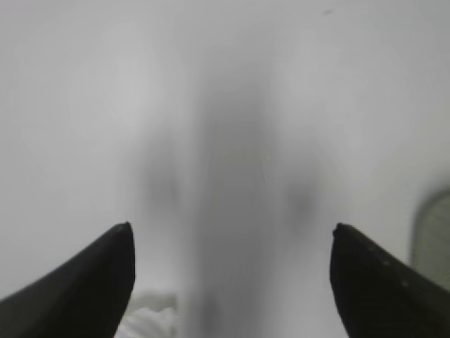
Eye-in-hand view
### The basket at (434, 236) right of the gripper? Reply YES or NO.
YES

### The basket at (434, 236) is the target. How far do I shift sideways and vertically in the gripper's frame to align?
right 15.1 cm and down 7.1 cm

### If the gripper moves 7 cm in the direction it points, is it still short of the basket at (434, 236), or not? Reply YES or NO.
YES

